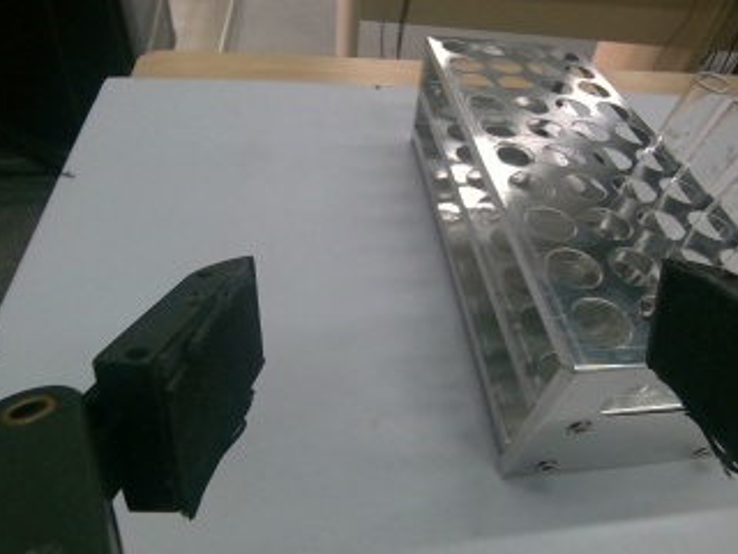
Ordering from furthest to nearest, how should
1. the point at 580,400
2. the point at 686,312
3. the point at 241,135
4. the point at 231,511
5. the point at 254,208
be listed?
1. the point at 241,135
2. the point at 254,208
3. the point at 231,511
4. the point at 580,400
5. the point at 686,312

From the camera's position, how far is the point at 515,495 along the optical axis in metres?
0.185

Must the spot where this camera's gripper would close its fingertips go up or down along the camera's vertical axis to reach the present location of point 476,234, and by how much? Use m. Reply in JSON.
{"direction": "up", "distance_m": 0.021}

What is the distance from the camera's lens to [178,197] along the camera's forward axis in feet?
0.961

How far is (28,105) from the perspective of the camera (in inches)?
51.11

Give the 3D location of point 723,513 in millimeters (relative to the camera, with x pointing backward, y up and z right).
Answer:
(-185, -92, 138)

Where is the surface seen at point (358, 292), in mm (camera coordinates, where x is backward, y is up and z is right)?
(-252, -7, -5)

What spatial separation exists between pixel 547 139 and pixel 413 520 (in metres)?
0.173

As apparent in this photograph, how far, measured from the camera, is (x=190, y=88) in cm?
38.3

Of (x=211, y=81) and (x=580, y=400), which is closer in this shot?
(x=580, y=400)

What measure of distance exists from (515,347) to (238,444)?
110 mm

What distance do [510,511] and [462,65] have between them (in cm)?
22.8

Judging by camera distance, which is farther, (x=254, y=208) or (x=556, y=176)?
(x=254, y=208)

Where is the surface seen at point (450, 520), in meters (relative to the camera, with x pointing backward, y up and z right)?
(-0.177, -0.087, 0.030)

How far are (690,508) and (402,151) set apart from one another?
0.858 feet

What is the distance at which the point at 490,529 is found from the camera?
0.175m

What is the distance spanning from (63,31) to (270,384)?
4.475 ft

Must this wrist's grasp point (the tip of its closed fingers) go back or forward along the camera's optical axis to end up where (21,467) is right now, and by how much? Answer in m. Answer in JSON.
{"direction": "back", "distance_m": 0.055}

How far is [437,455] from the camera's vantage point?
0.194 metres

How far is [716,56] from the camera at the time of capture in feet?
5.151

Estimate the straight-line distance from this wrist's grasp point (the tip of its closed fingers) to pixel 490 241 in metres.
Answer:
0.111

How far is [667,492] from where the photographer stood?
7.44 inches

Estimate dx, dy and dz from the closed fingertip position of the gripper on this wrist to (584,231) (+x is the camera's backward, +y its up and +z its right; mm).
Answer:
(-70, 19, 63)

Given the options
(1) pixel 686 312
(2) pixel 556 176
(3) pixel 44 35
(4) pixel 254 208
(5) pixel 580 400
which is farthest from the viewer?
(3) pixel 44 35

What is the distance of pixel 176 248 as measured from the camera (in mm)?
264

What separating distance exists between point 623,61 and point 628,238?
6.899ft

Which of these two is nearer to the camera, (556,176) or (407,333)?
(556,176)
